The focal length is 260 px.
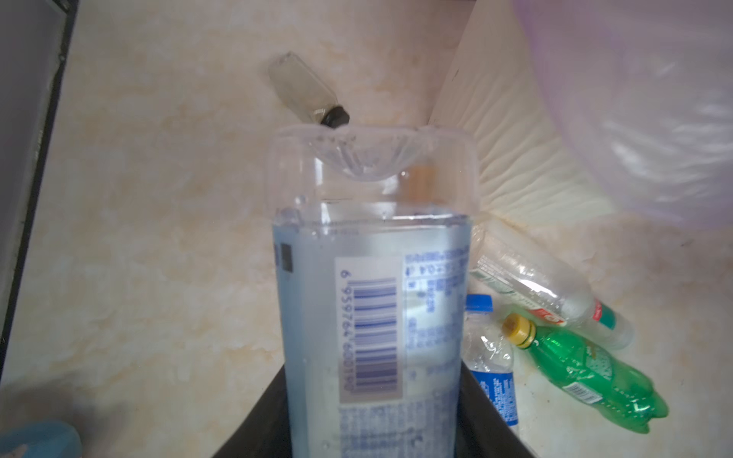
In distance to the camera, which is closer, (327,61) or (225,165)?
(225,165)

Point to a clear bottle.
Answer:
[372,309]

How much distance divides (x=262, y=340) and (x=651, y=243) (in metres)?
0.518

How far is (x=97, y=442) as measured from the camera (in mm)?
246

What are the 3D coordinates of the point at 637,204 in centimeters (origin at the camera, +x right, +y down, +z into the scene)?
(14.8, -0.8, 14.1)

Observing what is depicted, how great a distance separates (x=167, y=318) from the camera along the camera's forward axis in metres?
0.275

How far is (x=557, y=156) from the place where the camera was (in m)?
0.174

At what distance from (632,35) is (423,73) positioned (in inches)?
11.91

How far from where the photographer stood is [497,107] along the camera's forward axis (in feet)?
0.657

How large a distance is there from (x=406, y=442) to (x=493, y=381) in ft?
0.752

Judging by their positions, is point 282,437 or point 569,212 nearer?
point 282,437

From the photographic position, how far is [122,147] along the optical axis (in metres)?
0.310

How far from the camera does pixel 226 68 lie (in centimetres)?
34.7

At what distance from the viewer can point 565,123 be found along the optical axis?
0.476 feet

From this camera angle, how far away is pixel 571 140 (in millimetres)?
148

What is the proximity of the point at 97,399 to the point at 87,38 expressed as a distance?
1.355ft

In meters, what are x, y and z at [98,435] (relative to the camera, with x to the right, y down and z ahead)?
(-0.262, 0.195, 0.248)
